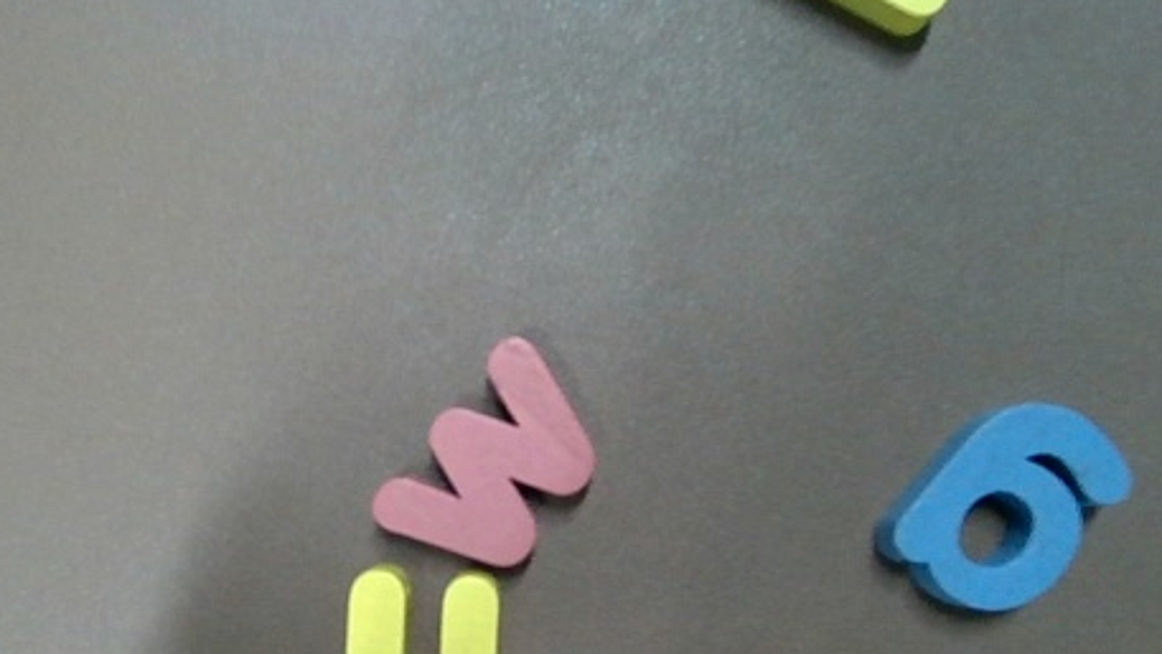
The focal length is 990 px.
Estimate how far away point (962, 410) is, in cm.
15.3
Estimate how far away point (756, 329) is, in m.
0.155
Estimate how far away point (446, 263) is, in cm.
15.9
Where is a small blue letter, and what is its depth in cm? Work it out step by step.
Pixel: (1033, 459)
Edges: (932, 595), (1082, 415)
Size in the image = sqrt((1082 - 932)^2 + (595 - 415)^2) = 234 px
Real size ≈ 3.4 cm
Distance = focal length * real size / size in the image = 990 * 3.4 / 234 = 14.4 cm
